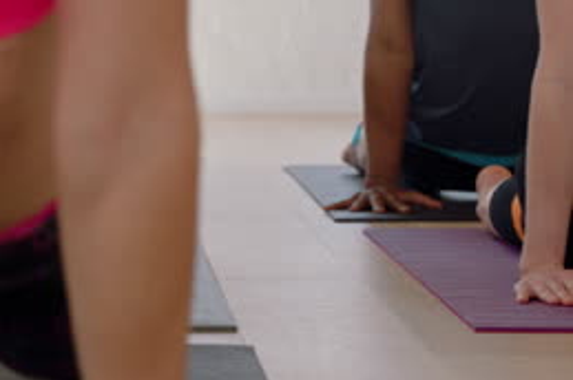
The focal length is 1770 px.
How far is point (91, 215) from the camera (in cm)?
117.5
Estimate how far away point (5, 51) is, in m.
1.26
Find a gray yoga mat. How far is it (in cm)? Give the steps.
Location: (352, 184)
Edge pixels: (286, 171), (476, 217)
Size in the image = √((476 − 286)² + (217 − 171)²) = 195 px
Real size ≈ 35.2 cm
Distance = focal length × real size / size in the image = 1770 × 35.2 / 195 = 319.5 cm
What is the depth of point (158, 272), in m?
1.17
